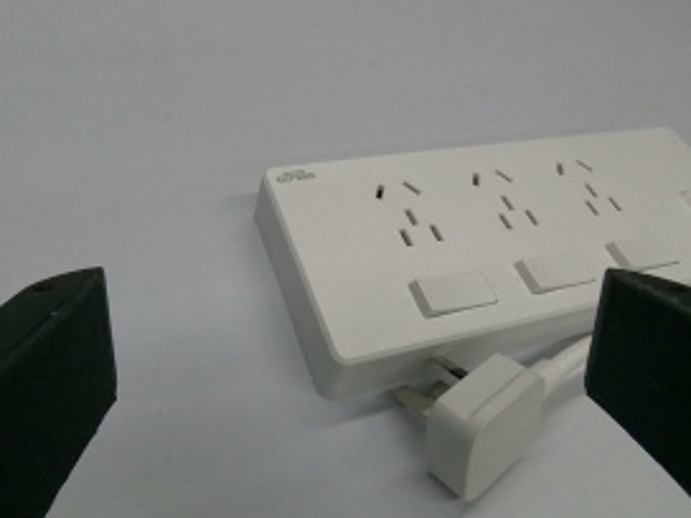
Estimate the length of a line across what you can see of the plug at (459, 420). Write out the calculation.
Actual size ~ 3.8 cm
Edge pixels: (427, 453), (517, 363)
Size in the image = sqrt((517 - 427)**2 + (453 - 363)**2) = 127 px
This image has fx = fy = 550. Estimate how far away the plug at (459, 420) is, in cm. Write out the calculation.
Distance from the camera = focal length * actual size / size in the image = 550 * 3.8 / 127 = 16.5 cm
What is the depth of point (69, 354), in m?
0.082
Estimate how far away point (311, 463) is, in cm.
17.3
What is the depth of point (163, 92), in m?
0.264
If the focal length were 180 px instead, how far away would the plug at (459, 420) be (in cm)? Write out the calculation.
Distance from the camera = focal length * actual size / size in the image = 180 * 3.8 / 127 = 5.4 cm
